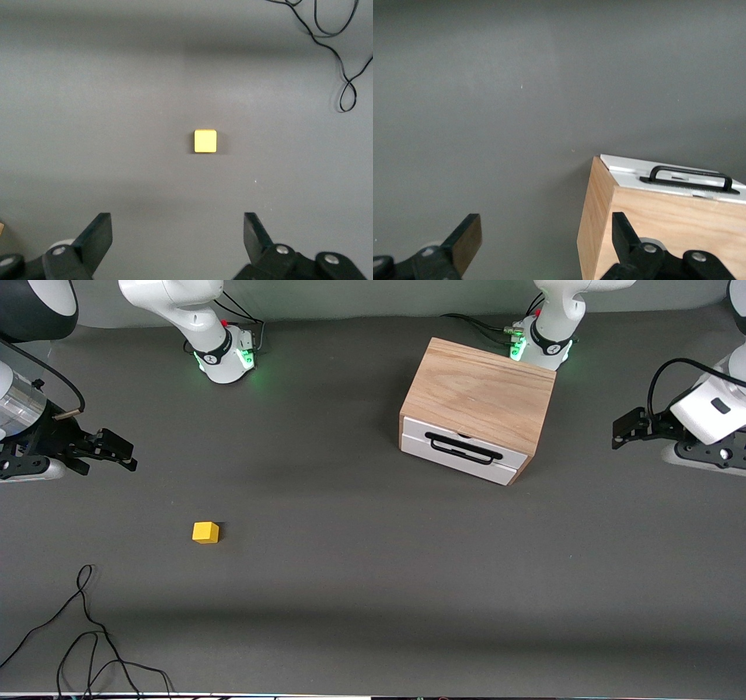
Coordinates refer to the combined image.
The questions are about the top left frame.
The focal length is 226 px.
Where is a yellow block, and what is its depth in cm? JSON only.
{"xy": [205, 141], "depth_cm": 52.1}
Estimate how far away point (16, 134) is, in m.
0.603
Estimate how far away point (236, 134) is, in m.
0.575
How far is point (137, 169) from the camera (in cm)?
59.5
